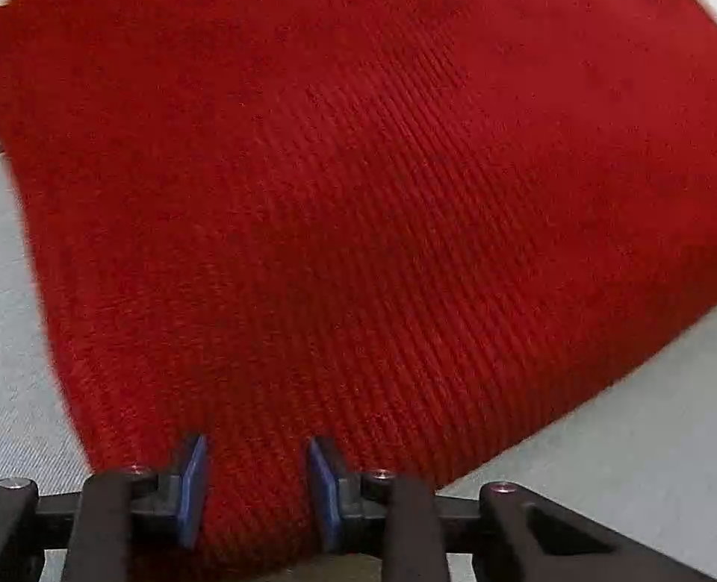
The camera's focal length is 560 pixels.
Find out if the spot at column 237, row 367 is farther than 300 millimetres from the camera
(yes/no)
no

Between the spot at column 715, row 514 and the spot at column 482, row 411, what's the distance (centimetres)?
approx 16.0 centimetres

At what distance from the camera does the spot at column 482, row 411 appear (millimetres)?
Somewhere near 167 millimetres.

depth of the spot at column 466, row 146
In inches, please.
7.9 inches or so.

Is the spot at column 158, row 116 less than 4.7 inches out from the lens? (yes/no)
no

